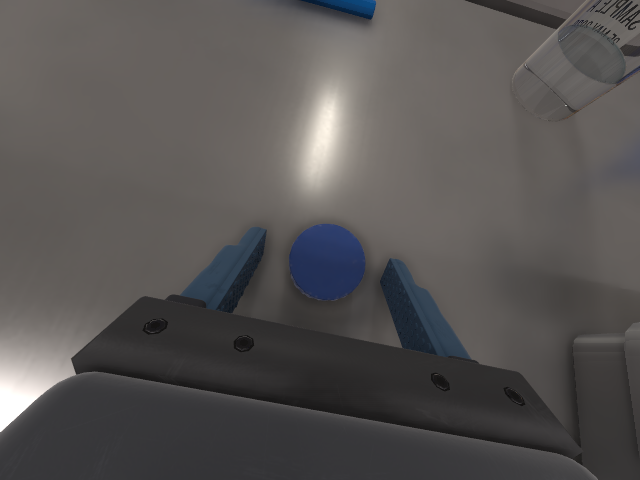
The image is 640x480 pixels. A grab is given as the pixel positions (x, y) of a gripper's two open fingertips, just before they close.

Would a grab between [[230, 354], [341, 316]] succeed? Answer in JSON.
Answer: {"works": false, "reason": "slips"}

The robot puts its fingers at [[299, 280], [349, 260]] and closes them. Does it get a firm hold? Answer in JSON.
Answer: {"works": false, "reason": "too_narrow"}

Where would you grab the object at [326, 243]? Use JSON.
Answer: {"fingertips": [[288, 230], [358, 302]]}

